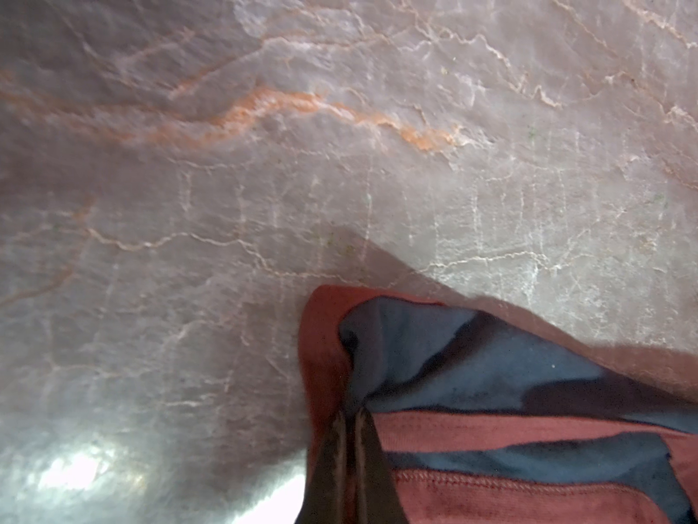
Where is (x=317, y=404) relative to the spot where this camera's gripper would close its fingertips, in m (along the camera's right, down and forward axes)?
(-0.011, -0.006, 0.001)

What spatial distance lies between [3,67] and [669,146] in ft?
0.888

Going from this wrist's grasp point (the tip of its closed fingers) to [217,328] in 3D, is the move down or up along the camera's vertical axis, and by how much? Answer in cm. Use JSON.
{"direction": "up", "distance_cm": 3.1}

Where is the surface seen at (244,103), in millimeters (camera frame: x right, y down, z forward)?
(-32, -45, 90)

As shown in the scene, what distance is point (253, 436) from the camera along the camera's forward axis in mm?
92

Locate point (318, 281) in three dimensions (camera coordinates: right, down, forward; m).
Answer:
(-0.010, 0.006, 0.098)

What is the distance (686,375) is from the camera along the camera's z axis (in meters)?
0.164

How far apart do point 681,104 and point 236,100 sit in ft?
0.752

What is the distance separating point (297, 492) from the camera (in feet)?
0.318

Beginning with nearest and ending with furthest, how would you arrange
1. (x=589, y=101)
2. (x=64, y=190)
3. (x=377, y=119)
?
(x=64, y=190) → (x=377, y=119) → (x=589, y=101)

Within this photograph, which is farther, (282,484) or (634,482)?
(634,482)

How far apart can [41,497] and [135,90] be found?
0.104 meters

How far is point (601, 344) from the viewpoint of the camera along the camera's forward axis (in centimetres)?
14.1

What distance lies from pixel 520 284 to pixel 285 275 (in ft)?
0.324

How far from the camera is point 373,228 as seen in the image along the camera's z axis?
10.4 cm

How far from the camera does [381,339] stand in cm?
10.1

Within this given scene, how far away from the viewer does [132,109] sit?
8.1 centimetres

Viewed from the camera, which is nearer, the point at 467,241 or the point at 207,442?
the point at 207,442

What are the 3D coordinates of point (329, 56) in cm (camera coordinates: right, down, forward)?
(-0.7, -6.4, 9.7)

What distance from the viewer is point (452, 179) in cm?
11.3

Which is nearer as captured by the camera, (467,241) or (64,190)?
(64,190)

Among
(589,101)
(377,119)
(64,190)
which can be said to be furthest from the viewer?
(589,101)

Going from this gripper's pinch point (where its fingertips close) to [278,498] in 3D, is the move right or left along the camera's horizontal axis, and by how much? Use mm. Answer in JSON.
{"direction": "left", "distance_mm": 23}

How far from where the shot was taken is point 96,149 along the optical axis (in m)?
0.078

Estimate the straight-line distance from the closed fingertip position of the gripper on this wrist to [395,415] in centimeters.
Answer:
1.9

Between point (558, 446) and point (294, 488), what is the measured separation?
11.7cm

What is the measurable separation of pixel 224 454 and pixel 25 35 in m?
0.118
